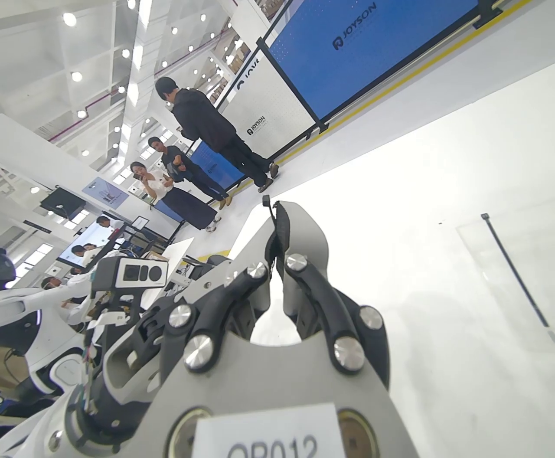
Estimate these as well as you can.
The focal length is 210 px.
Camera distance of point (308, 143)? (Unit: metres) About 2.46 meters.
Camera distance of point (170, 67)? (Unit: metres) About 4.15 meters.
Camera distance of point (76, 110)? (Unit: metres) About 3.90 meters.
